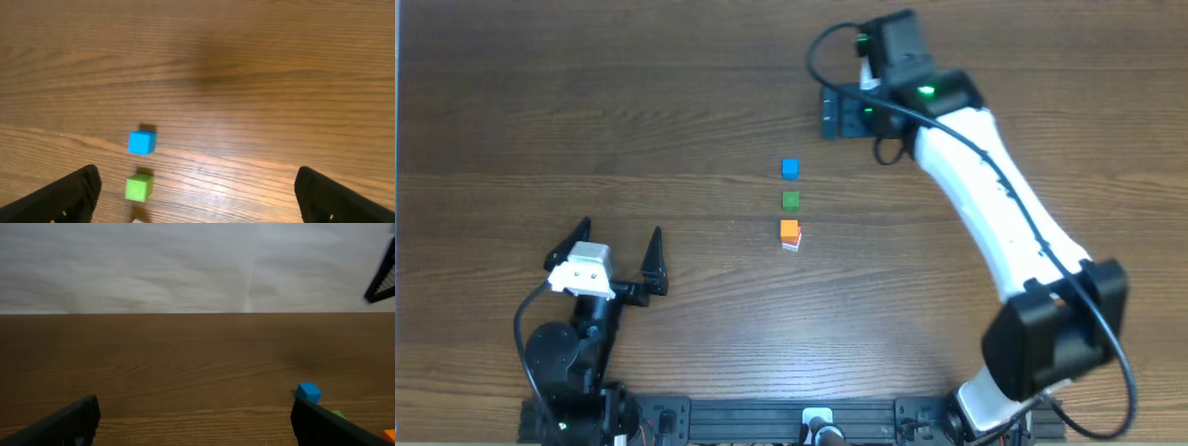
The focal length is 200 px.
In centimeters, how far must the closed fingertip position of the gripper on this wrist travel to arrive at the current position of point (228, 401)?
25.7

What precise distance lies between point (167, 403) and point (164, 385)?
41mm

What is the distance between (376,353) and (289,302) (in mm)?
278

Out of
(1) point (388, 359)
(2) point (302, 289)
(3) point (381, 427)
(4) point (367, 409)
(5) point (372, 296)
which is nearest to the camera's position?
(5) point (372, 296)

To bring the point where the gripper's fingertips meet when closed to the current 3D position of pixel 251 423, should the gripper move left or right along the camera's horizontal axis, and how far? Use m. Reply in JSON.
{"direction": "right", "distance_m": 0.087}

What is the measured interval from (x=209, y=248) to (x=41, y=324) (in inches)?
19.90

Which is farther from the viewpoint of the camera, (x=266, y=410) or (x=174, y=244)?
(x=174, y=244)

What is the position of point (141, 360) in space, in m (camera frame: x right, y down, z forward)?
(-0.108, 0.054, 0.420)

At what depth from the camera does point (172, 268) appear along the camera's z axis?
0.581 m

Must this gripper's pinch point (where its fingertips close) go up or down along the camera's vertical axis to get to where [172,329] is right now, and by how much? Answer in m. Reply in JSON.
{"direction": "up", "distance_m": 0.050}

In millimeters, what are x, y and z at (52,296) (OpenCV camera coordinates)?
(-407, -113, 572)

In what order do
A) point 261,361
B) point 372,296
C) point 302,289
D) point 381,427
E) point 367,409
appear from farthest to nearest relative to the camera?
point 302,289
point 261,361
point 367,409
point 381,427
point 372,296

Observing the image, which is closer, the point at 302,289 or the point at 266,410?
the point at 266,410

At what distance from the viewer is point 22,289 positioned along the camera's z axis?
0.552 meters

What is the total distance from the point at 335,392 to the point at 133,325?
1.603 ft

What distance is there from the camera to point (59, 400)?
1.046ft

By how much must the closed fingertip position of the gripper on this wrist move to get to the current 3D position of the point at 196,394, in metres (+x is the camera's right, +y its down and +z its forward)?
(0.005, 0.066, 0.248)

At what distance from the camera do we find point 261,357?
453 millimetres

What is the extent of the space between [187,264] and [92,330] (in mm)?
321

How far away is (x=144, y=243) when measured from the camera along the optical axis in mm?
540

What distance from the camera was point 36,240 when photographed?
50.2 centimetres

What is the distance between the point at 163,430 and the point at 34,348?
0.362 m

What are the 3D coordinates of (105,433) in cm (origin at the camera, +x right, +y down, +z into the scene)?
(-12.1, 13.6, 27.3)

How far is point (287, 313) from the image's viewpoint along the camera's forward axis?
70.0cm

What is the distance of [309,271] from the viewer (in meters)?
0.635

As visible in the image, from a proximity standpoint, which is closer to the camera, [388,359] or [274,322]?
[388,359]

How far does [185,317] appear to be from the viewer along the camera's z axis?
0.622m
